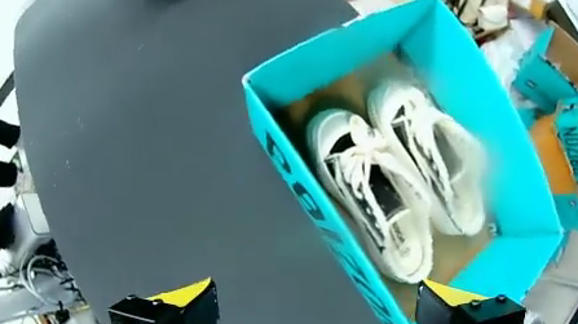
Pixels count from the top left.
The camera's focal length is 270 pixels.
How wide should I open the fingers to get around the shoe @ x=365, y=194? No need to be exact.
I'd estimate 91 mm.
